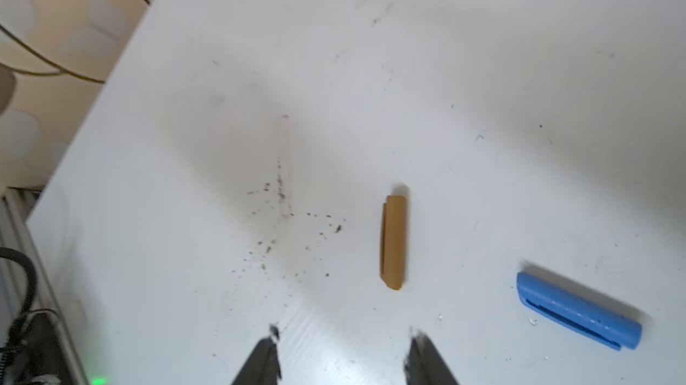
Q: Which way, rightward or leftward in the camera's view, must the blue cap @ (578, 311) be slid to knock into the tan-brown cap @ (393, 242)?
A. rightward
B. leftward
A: B.
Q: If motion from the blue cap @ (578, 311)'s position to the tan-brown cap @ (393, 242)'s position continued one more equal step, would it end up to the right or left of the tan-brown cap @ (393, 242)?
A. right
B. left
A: B.
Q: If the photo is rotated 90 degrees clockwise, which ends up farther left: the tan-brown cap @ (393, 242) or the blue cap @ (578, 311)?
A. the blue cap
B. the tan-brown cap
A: A.
